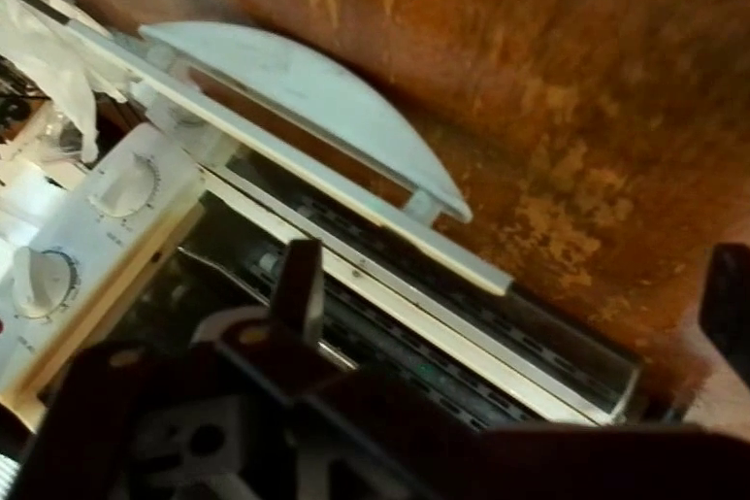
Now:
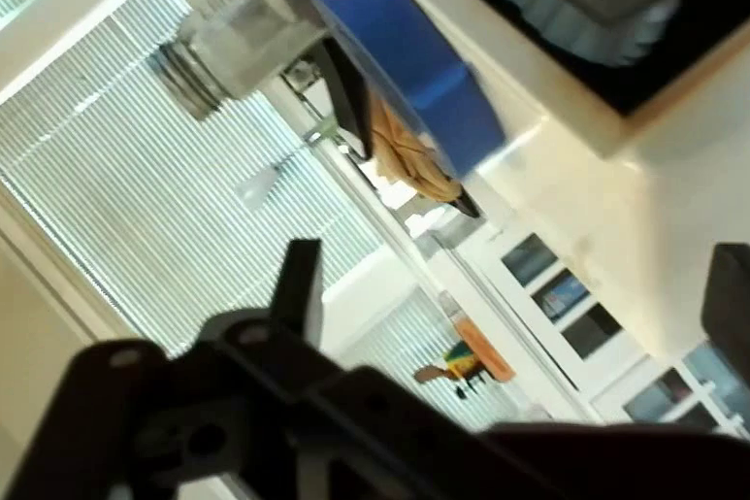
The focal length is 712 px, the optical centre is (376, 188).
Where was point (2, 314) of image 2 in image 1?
out of view
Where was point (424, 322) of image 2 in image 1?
out of view
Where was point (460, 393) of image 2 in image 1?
out of view
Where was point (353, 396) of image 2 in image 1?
on the gripper
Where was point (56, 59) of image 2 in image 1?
out of view
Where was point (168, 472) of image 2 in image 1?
on the gripper
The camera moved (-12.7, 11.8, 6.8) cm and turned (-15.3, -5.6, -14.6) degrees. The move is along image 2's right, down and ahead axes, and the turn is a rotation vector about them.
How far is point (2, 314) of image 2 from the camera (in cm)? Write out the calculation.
Match in image 1: out of view, so can't triangulate
Depth by eye ≈ 236.4 cm
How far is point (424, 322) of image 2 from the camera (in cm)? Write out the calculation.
Match in image 1: out of view, so can't triangulate
Depth by eye ≈ 233.2 cm
